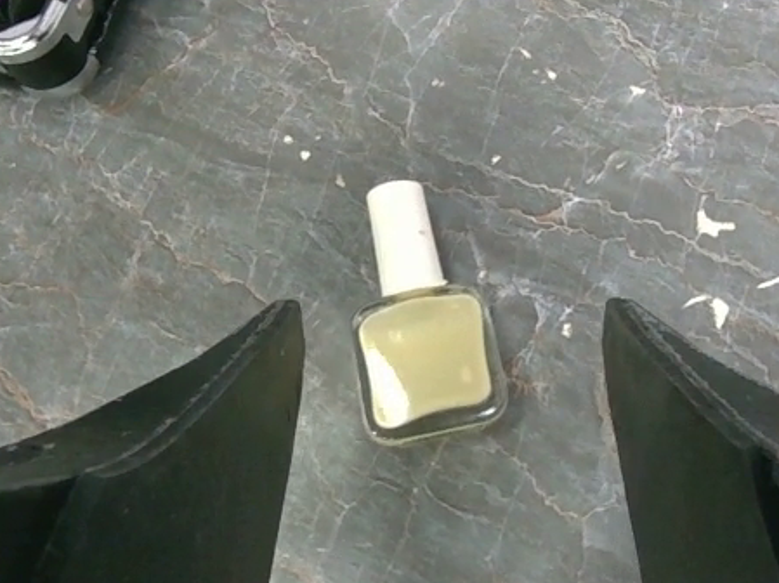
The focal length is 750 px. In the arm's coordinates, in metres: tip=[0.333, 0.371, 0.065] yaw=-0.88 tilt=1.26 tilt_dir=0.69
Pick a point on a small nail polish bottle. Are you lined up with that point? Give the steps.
Small nail polish bottle: at (427, 356)
Where the gripper would land if lowered vertically: (452, 350)
Offset right in the image ≈ -0.006 m
Offset up in the image ≈ -0.001 m
Image right, in the arm's axes = (cos(yaw), sin(yaw)) = (cos(-0.88), sin(-0.88)) = (0.637, -0.771)
Image up, in the arm's axes = (-sin(yaw), cos(yaw)) = (0.771, 0.637)
Move = offset right × image right + offset up × image up = -0.006 × (0.637, -0.771) + (-0.001) × (0.771, 0.637) = (-0.005, 0.004) m
New position = tip + move = (0.333, 0.371) + (-0.005, 0.004) = (0.328, 0.375) m
Distance to move = √((-0.005)² + 0.004²) = 0.006 m
Lined up (within 0.02 m)? 0.006 < 0.02, so yes
